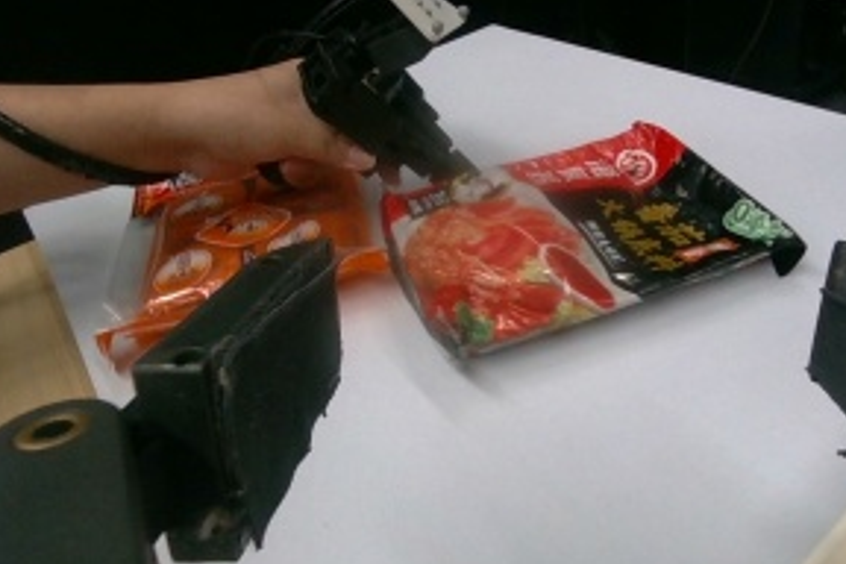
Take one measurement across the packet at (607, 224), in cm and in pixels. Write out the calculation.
True span ≈ 19.4 cm
Opposite edges: (402, 279), (740, 190)
Span in pixels = √((740 - 402)² + (279 - 190)²) = 350 px
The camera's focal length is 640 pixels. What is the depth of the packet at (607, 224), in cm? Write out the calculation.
Depth = focal length · true span / span in pixels = 640 · 19.4 / 350 = 35.5 cm
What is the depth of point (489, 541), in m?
0.245
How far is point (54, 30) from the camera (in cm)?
102.4
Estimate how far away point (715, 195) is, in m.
0.367
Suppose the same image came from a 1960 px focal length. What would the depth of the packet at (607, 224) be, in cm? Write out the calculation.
Depth = focal length · true span / span in pixels = 1960 · 19.4 / 350 = 108.6 cm
